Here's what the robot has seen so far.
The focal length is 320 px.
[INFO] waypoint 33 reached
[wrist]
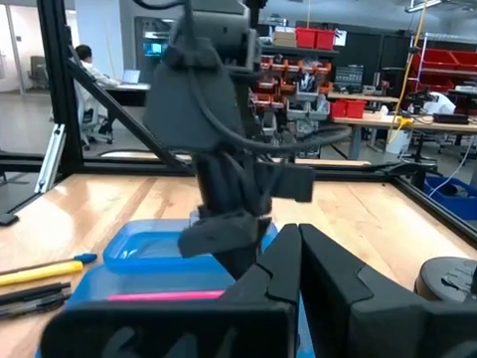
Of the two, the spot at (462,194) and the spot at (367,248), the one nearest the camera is the spot at (367,248).
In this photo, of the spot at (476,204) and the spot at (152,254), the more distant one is the spot at (476,204).
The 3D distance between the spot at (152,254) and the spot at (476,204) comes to 2420 mm.
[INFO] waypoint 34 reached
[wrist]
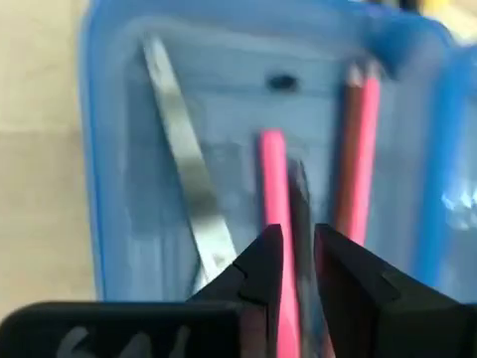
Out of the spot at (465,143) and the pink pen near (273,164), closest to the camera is the pink pen near (273,164).
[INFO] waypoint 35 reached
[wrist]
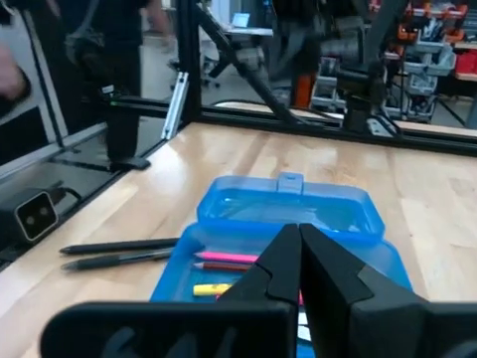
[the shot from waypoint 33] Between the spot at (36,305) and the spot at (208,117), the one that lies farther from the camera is the spot at (36,305).
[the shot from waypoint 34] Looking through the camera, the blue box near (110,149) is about 118 mm away.
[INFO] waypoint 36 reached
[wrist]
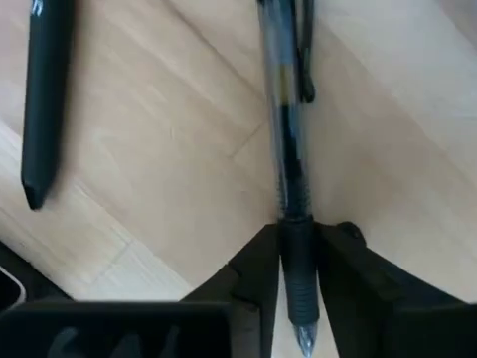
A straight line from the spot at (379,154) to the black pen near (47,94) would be 100 mm long.
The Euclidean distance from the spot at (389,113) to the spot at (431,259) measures 53 mm.
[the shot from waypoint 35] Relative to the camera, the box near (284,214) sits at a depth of 413 mm.
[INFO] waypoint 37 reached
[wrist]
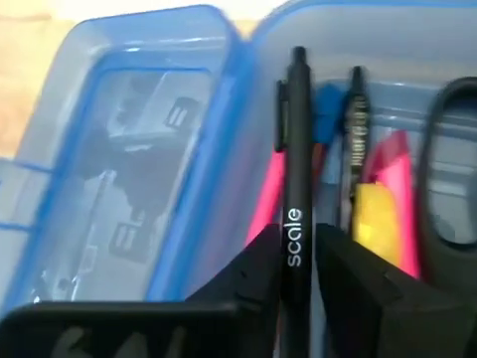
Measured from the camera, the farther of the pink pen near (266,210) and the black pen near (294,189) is the pink pen.
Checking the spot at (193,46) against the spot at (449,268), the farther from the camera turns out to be the spot at (193,46).
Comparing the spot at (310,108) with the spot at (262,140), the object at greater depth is the spot at (262,140).
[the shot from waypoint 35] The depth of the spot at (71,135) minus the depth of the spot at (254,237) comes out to 2144 mm.
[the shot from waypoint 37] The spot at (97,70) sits 195 mm from the camera.
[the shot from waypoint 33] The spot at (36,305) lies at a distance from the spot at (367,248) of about 395 mm.
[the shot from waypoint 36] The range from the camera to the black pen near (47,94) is 100 mm.
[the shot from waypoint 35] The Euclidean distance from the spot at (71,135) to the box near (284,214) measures 2466 mm.
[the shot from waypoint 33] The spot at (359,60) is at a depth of 3665 mm.
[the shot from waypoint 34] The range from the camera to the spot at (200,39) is 123 mm.
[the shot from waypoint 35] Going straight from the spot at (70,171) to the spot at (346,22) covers 2008 mm.
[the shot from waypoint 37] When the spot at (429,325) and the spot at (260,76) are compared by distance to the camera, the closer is the spot at (429,325).
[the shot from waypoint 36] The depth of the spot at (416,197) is 98 mm.
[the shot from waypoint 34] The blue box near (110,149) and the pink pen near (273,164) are 62 mm apart.
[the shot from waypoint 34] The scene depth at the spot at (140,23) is 113 mm.
